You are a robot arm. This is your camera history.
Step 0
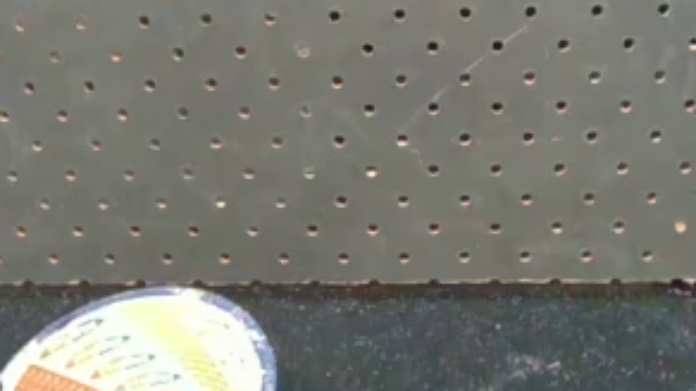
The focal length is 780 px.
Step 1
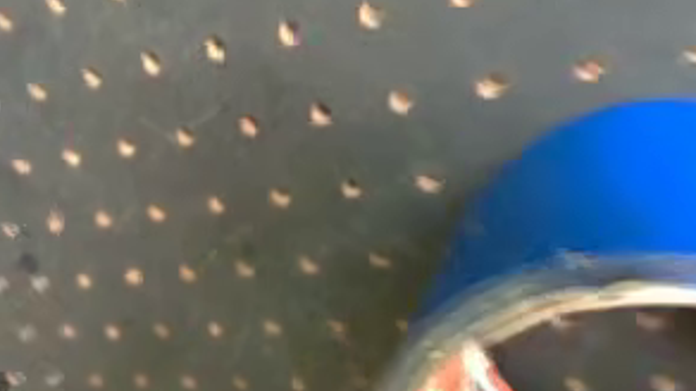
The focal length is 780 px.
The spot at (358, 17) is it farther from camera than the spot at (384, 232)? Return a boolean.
false
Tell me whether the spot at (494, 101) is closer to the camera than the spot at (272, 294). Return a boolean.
true
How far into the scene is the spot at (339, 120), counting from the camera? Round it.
roughly 16 cm
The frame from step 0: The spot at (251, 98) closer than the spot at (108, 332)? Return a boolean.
false
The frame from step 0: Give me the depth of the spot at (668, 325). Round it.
roughly 31 cm
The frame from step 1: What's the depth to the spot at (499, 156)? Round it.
roughly 15 cm
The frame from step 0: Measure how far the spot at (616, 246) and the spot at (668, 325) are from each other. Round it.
roughly 4 cm
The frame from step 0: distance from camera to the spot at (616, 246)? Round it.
roughly 32 cm
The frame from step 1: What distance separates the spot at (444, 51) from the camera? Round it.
roughly 14 cm
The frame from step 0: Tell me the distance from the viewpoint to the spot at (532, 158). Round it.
roughly 31 cm
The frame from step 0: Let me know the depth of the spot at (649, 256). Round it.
roughly 32 cm
